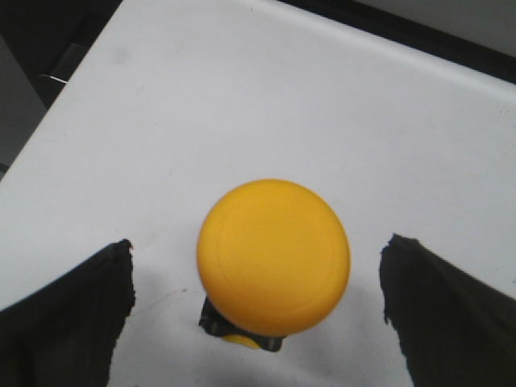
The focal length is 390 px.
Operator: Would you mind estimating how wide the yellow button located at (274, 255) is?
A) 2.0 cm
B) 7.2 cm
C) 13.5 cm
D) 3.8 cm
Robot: D)
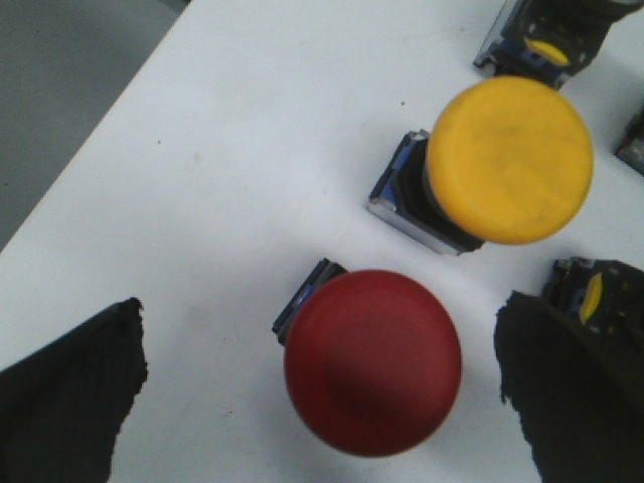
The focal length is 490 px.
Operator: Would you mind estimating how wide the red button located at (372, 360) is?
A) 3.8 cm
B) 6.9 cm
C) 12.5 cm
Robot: A)
